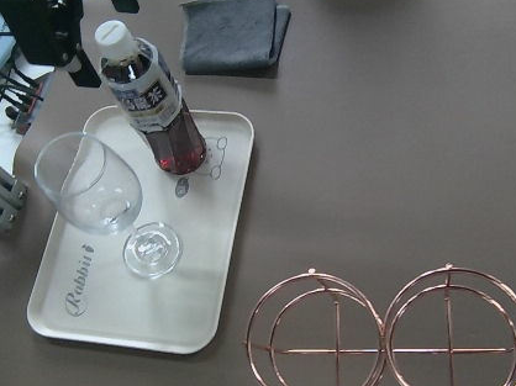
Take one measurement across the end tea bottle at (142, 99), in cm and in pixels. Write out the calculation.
Real span ≈ 5.8 cm
Edges: (125, 111), (174, 80)
Span in pixels = sqrt((174 - 125)^2 + (111 - 80)^2) = 58 px
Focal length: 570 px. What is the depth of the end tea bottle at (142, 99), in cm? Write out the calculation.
Distance = focal length * real span / span in pixels = 570 * 5.8 / 58 = 57.0 cm
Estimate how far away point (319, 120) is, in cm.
70.1
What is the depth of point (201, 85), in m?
0.740
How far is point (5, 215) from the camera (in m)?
0.680
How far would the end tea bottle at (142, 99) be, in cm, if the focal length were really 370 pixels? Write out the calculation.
Distance = focal length * real span / span in pixels = 370 * 5.8 / 58 = 37.0 cm
